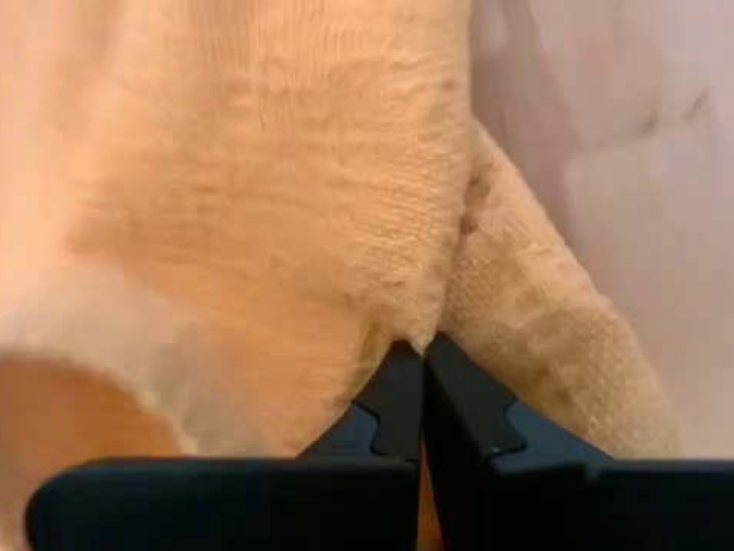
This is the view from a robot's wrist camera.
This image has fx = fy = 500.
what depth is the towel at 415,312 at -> About 0.106 m
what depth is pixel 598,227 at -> About 0.135 m
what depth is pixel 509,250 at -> About 0.105 m
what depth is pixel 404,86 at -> About 0.107 m
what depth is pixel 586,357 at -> About 0.102 m
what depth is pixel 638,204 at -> About 0.132 m
